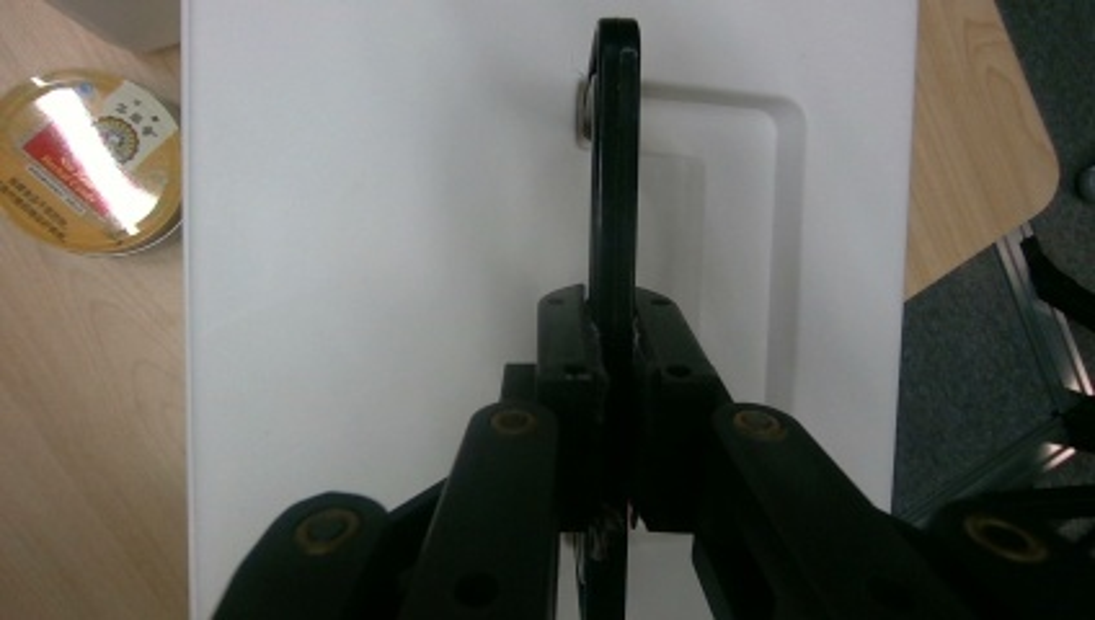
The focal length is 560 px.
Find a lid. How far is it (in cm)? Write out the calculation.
Position in the image: (89, 133)
Edge pixels: (90, 73), (90, 251)
Apparent size = 251 - 73 = 178 px
Actual size: about 6.7 cm
Depth = focal length * actual size / apparent size = 560 * 6.7 / 178 = 21.1 cm
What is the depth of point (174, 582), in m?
0.246
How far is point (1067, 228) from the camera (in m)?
1.083
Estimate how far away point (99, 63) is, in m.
0.232
